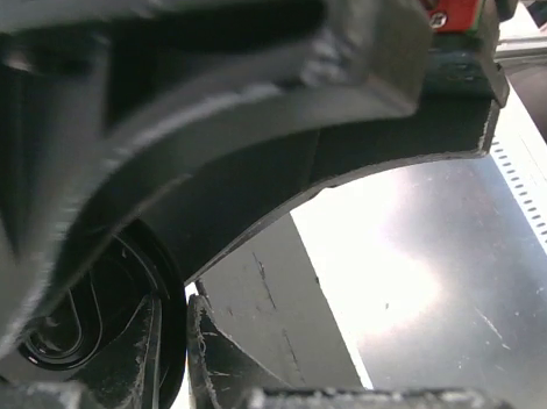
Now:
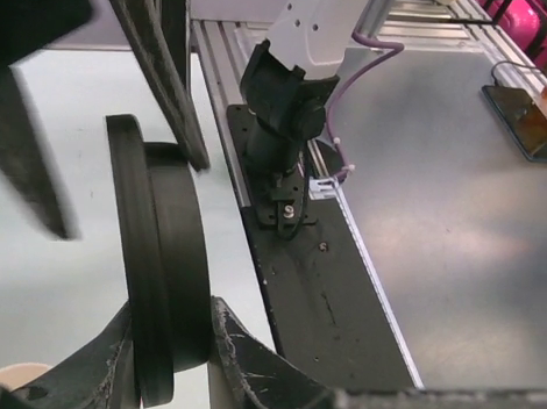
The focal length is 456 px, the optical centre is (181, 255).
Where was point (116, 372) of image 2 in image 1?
on the gripper
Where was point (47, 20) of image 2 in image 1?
moved
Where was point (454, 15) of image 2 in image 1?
out of view
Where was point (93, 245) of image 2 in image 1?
out of view
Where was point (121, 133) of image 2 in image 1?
moved
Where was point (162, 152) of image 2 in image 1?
moved
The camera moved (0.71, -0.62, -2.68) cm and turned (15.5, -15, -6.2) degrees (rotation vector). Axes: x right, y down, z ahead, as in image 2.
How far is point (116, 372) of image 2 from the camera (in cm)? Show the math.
Same point in image 1: it moves with the camera, so can't triangulate
Depth by eye: about 8.7 cm
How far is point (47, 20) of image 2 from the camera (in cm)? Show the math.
Same point in image 1: it moved, so can't triangulate
Depth by eye: about 16.0 cm
